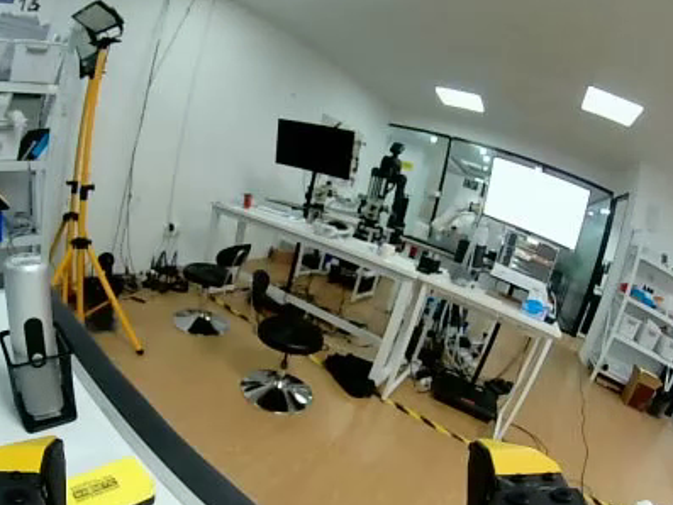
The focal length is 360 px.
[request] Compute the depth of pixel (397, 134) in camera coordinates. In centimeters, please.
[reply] approximately 576.7 centimeters
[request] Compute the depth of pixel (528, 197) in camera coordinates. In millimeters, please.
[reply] approximately 1807 millimeters
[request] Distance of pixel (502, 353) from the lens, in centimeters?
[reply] approximately 324.8 centimeters
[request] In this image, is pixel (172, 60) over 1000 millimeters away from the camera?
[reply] yep
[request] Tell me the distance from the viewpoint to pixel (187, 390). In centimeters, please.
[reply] approximately 150.3 centimeters
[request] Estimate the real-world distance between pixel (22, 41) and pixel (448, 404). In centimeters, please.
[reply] approximately 313.3 centimeters
